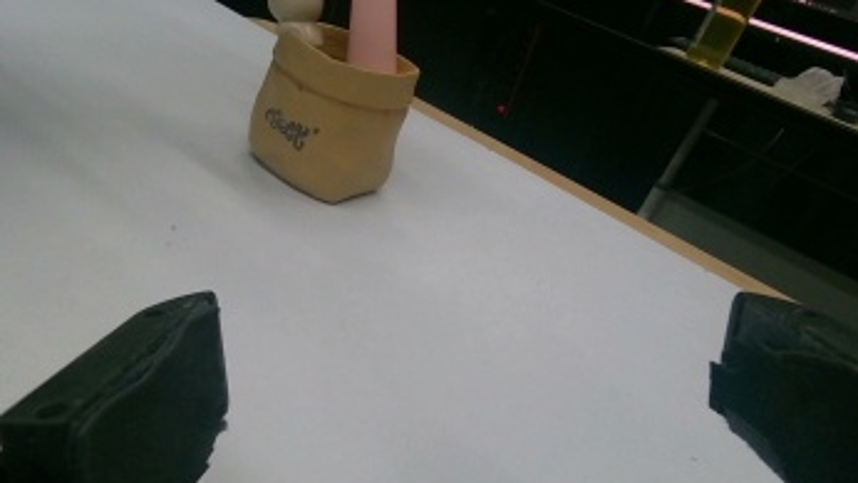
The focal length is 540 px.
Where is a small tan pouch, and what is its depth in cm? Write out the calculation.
Location: (328, 110)
Edges: (262, 91), (396, 136)
Size in pixels = √((396 - 262)² + (136 - 91)²) = 141 px
Physical size ≈ 7.6 cm
Distance = focal length · physical size / size in pixels = 540 · 7.6 / 141 = 29.1 cm
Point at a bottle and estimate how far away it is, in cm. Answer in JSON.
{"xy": [712, 35], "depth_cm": 110.6}
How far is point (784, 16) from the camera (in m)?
1.309
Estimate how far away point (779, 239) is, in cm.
150.4
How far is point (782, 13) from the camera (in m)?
1.310
